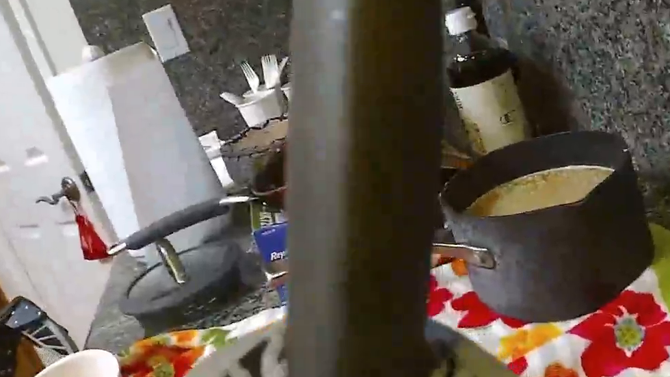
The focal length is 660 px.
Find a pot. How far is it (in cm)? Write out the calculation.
Location: (562, 258)
Edge pixels: (478, 248), (642, 204)
Size in pixels = √((642 − 478)² + (248 − 204)²) = 170 px
Real size ≈ 12.5 cm
Distance = focal length × real size ÷ size in pixels = 660 × 12.5 ÷ 170 = 48.5 cm
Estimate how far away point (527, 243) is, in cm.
45.5
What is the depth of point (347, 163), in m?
0.069
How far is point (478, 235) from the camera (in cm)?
47.7
